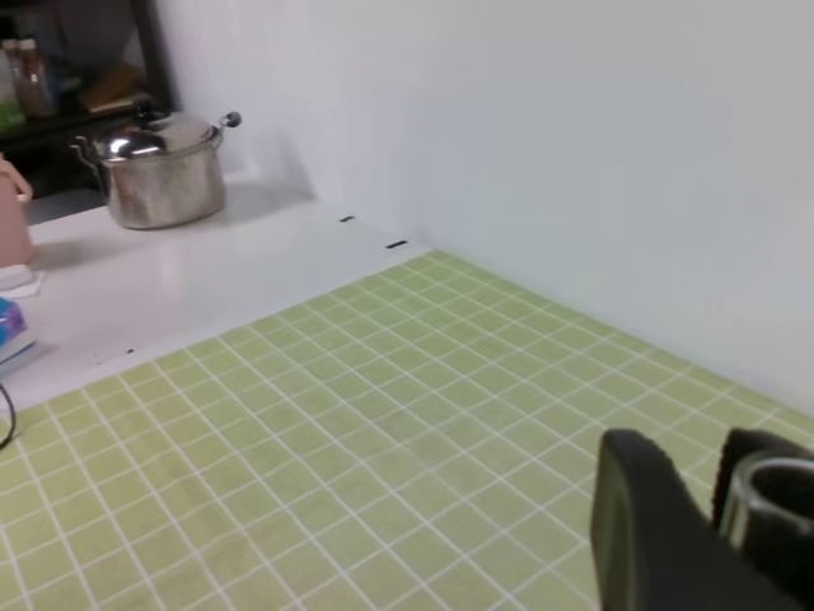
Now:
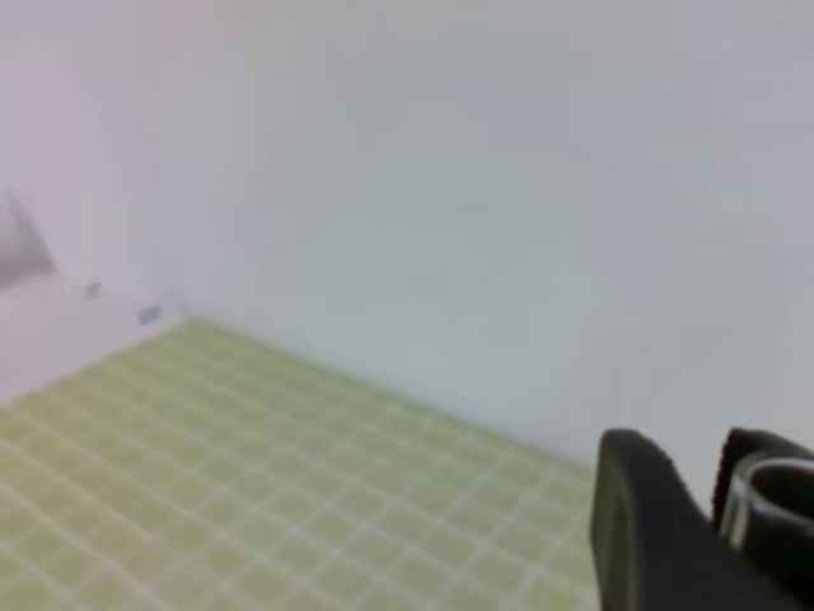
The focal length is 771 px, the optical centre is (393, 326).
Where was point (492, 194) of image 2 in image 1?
[783, 130]
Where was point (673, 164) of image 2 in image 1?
out of view
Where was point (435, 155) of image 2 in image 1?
[719, 87]
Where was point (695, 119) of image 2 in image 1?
out of view
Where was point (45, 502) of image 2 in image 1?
[306, 403]
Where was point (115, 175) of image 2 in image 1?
[377, 107]
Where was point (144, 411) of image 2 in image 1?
[392, 333]
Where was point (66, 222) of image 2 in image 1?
[329, 152]
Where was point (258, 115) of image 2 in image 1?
[526, 45]
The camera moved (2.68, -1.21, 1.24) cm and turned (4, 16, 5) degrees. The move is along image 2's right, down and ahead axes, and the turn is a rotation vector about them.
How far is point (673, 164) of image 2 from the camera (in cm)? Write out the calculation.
In image 1: out of view, so can't triangulate
Estimated depth: about 57.9 cm
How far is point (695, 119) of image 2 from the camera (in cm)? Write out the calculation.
In image 1: out of view, so can't triangulate
Estimated depth: about 55.7 cm
